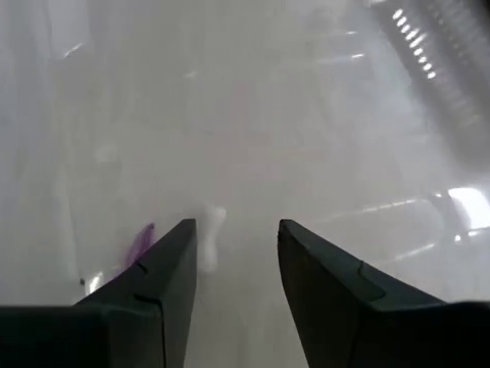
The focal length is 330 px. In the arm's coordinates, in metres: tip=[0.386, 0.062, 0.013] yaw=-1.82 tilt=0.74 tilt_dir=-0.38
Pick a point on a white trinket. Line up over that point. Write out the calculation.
White trinket: pixel (208, 254)
Where the gripper would land: (234, 247)
Gap right in the image ≈ -0.010 m
Gap up in the image ≈ -0.002 m
Image right, in the arm's axes = (cos(yaw), sin(yaw)) = (cos(-1.82), sin(-1.82)) = (-0.247, -0.969)
Image up, in the arm's axes = (-sin(yaw), cos(yaw)) = (0.969, -0.247)
Move = gap right × image right + gap up × image up = -0.010 × (-0.247, -0.969) + (-0.002) × (0.969, -0.247) = (0.001, 0.010) m
Goal = tip + move = (0.386, 0.062) + (0.001, 0.010) = (0.387, 0.072) m
Distance to move = √(0.001² + 0.010²) = 0.010 m
Lined up before moving (within 0.02 m)? 0.010 < 0.02, so yes
